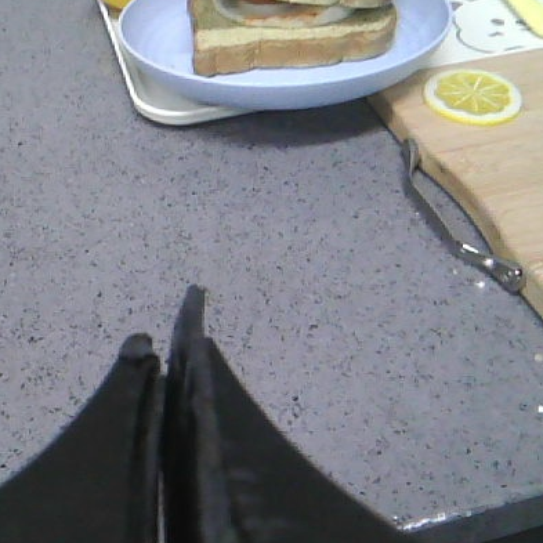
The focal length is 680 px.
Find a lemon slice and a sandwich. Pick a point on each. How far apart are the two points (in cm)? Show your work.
Lemon slice: pixel (466, 96), depth ≈ 42.3 cm
Sandwich: pixel (268, 4), depth ≈ 46.4 cm
Difference in the image plane ≈ 13.6 cm
Depth difference = 46.4 − 42.3 = 4.1 cm
Total distance = √(difference in the image plane² + depth difference²) = √(13.6² + 4.1²) = 14.2 cm
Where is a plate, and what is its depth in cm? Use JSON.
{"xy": [155, 22], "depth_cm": 50.9}
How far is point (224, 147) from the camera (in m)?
0.431
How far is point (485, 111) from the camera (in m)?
0.410
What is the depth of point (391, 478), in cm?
27.0
